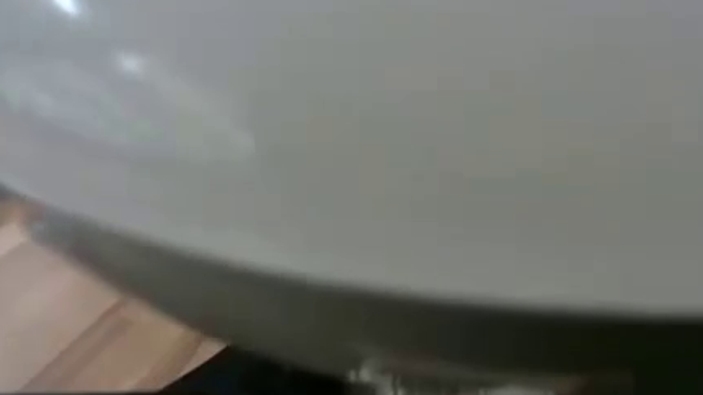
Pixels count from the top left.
**Question:** How much farther away does pixel (80,283) sit than pixel (114,390)?
**Answer:** About 2.0 inches.

**Question:** Let me check the distance from pixel (132,338) to pixel (28,361).
**Answer:** About 1.6 inches.

**Question:** Between pixel (80,283) and pixel (88,353), how far is it?
**Answer:** About 1.8 inches.

